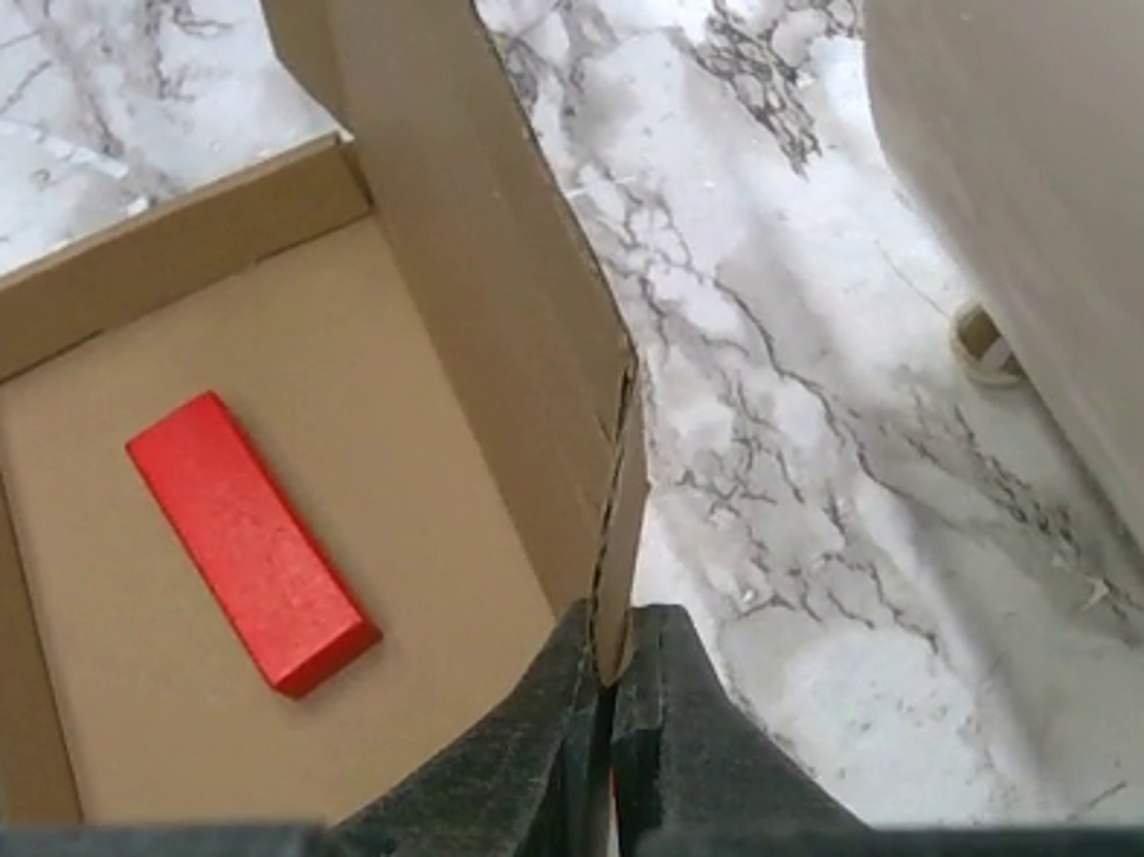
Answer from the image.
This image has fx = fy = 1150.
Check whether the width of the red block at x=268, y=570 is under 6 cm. yes
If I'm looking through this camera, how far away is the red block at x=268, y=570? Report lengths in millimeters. 289 mm from the camera.
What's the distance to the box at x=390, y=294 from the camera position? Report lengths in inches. 13.1 in or so.
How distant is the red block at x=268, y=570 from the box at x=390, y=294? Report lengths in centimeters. That's roughly 9.1 cm.
